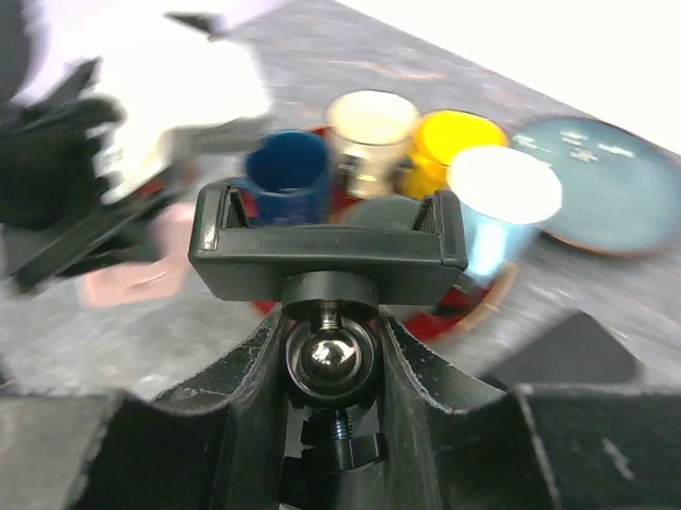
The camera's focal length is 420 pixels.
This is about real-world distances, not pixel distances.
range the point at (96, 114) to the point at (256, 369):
13.5 cm
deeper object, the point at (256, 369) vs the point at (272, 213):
the point at (272, 213)
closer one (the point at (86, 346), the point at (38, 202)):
the point at (38, 202)
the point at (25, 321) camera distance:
39.4 cm
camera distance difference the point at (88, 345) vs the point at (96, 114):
21.7 cm
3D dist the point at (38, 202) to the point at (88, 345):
25.7 cm
